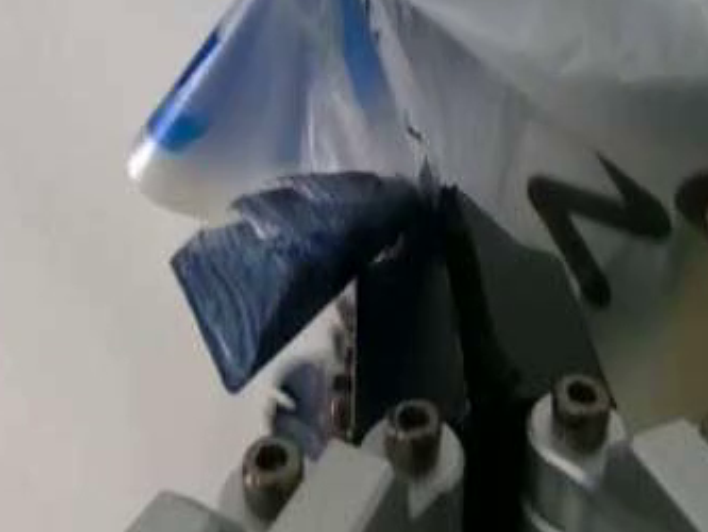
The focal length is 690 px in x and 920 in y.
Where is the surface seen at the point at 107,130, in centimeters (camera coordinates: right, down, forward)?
(-12.3, -5.0, 34.4)

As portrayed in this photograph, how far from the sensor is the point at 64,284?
1.373ft

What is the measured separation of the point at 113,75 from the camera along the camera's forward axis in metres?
0.33

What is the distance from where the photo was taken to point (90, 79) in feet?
1.10

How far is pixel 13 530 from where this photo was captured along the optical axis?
613mm

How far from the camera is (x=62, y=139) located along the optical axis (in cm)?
36.4

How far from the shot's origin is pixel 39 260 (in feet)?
1.38

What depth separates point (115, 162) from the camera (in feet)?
1.15

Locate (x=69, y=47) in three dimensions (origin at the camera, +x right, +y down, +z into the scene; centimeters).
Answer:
(-13.8, -7.9, 33.3)

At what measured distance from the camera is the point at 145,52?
12.21 inches

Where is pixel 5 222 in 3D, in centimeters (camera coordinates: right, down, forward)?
(-21.2, -2.0, 42.1)

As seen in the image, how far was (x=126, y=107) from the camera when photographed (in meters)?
0.33
